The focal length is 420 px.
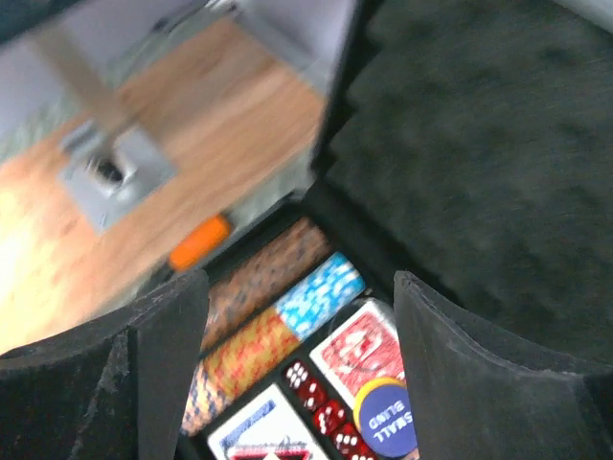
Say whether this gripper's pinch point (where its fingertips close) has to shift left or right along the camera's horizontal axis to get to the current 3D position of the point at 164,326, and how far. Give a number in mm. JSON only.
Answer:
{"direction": "left", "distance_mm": 35}

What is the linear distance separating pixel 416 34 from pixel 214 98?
11.60 inches

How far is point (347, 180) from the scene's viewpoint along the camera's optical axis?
0.34 meters

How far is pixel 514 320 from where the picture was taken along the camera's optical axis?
0.27 metres

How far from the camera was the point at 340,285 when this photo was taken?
0.34m

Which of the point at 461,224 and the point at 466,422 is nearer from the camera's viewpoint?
the point at 466,422

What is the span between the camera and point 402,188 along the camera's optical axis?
0.988 ft

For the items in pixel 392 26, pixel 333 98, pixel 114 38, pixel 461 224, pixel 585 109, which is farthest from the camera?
pixel 114 38

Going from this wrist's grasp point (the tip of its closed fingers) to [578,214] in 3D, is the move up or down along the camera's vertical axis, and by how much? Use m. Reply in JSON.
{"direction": "up", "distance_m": 0.026}

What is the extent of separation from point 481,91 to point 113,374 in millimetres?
221

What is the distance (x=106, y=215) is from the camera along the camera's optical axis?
0.43m

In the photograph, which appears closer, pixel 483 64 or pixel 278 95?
pixel 483 64

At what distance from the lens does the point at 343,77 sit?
284 millimetres

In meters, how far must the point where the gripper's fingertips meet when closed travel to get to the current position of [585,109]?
0.15

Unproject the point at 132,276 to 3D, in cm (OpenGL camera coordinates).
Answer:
(-16.6, -4.4, -40.1)

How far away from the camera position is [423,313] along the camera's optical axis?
0.11 meters

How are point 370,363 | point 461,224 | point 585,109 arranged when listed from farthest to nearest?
point 370,363, point 461,224, point 585,109

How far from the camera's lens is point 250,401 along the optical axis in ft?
1.08

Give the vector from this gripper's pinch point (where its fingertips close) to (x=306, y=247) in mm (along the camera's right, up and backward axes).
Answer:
(3, 3, -204)

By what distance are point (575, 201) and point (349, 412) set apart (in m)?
0.22

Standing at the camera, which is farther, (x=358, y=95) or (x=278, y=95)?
(x=278, y=95)

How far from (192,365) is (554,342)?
231mm

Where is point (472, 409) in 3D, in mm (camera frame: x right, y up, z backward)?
(30, -33, -75)

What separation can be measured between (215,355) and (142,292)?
0.364ft

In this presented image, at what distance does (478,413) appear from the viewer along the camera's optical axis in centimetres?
7.2

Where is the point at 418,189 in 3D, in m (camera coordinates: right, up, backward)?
(0.078, 0.029, -0.290)

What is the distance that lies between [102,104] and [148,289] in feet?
0.56
